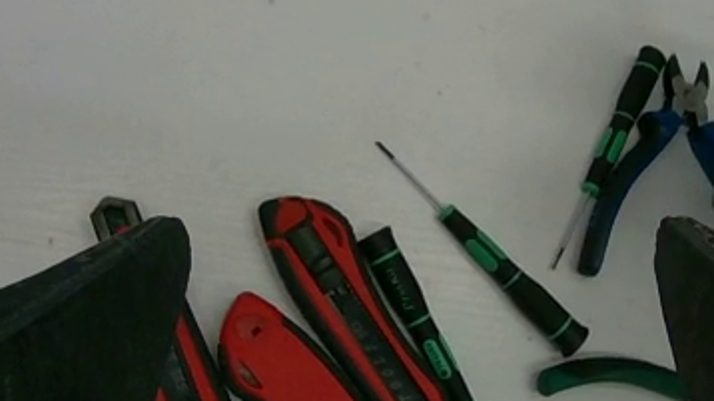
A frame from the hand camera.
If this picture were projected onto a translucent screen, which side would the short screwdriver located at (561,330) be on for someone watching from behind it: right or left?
left
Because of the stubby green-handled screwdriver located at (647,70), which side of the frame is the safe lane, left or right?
left
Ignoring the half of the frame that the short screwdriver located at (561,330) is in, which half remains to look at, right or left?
left
